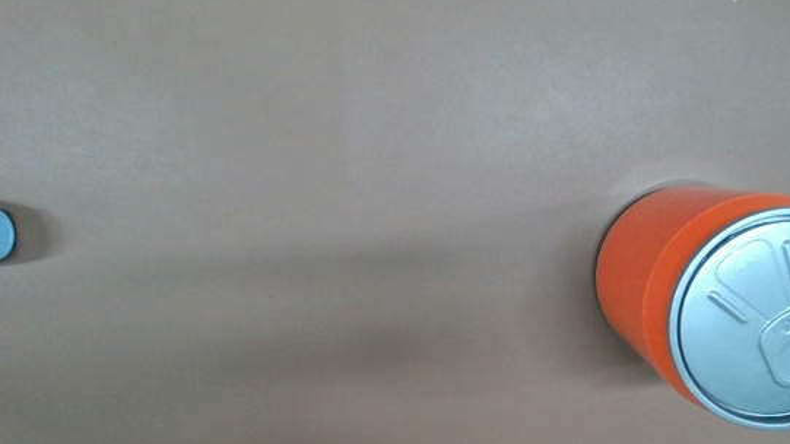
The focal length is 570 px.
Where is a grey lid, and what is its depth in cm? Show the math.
Location: (784, 311)
Edge pixels: (784, 209), (784, 427)
Size in pixels = 427 - 209 = 218 px
Real size ≈ 16.2 cm
Distance = focal length * real size / size in pixels = 570 * 16.2 / 218 = 42.4 cm
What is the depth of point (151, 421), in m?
0.645
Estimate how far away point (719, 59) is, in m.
0.559
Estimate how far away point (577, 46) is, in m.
0.560
